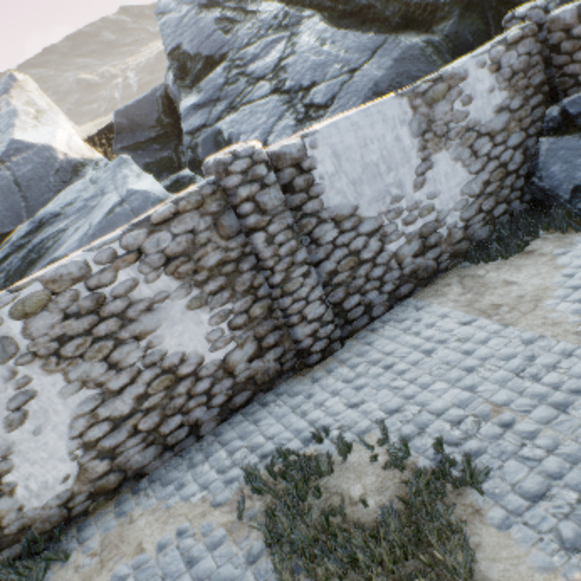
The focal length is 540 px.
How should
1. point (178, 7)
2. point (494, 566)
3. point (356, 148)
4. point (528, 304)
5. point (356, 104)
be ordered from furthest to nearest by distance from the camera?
1. point (178, 7)
2. point (356, 104)
3. point (356, 148)
4. point (528, 304)
5. point (494, 566)

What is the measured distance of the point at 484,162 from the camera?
29.0 ft

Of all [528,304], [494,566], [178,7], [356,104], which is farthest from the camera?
[178,7]

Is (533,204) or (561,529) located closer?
(561,529)

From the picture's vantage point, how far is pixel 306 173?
7430 mm

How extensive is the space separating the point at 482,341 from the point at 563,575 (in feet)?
10.8

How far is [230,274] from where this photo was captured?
7.18m

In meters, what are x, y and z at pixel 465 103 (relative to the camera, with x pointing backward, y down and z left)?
(-8.48, -2.96, -2.79)

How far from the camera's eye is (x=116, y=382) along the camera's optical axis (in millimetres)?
6761

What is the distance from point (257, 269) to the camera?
734 centimetres

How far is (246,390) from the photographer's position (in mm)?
7606

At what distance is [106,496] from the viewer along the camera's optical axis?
694 cm

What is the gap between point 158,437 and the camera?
23.4ft

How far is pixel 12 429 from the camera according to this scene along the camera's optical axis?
6.31 m

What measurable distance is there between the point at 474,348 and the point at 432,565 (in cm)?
308

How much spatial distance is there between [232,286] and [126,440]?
241cm

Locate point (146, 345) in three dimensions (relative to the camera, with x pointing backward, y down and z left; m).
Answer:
(-6.86, 0.70, 1.81)

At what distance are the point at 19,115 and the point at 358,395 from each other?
14643mm

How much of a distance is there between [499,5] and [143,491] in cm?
1131

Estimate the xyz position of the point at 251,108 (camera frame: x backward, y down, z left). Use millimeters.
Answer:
(-12071, -4054, 861)

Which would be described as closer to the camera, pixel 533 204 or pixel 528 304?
pixel 528 304

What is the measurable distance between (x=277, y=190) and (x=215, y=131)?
6.01 metres

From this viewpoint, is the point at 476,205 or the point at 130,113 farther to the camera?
the point at 130,113
